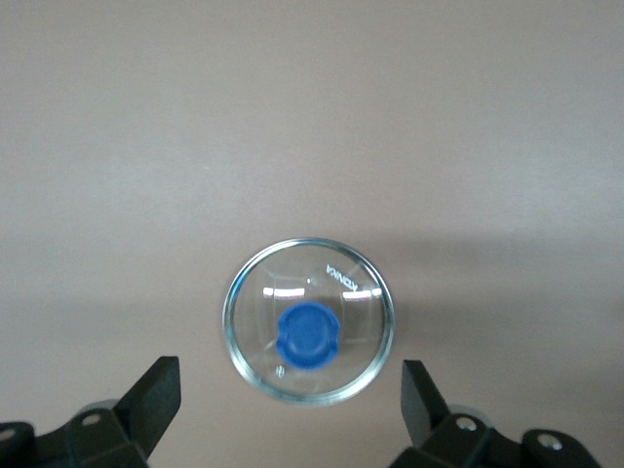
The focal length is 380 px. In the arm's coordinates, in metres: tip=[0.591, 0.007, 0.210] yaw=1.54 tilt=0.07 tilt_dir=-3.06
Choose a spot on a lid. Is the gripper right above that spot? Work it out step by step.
Lid: at (308, 312)
Where the gripper would land: (305, 306)
Offset right in the picture ≈ 0.003 m
Offset up in the picture ≈ -0.005 m
Picture right, in the arm's axes = (cos(yaw), sin(yaw)) = (cos(1.54), sin(1.54)) = (0.031, 1.000)
Picture up, in the arm's axes = (-sin(yaw), cos(yaw)) = (-1.000, 0.031)
Move = offset right × picture right + offset up × picture up = 0.003 × (0.031, 1.000) + (-0.005) × (-1.000, 0.031) = (0.005, 0.003) m
Target = tip + move = (0.591, 0.007) + (0.005, 0.003) = (0.596, 0.010) m
Distance to move = √(0.005² + 0.003²) = 0.006 m
Lined up (within 0.02 m)? 0.006 < 0.02, so yes
